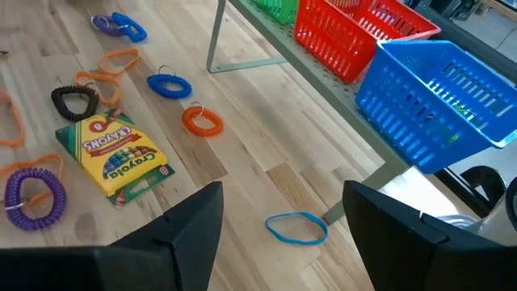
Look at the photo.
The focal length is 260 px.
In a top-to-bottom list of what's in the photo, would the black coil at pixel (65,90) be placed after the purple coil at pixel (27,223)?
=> no
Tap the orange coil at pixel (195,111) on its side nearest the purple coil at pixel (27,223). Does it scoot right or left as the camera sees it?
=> right
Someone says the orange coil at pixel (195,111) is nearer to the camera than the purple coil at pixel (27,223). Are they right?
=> no
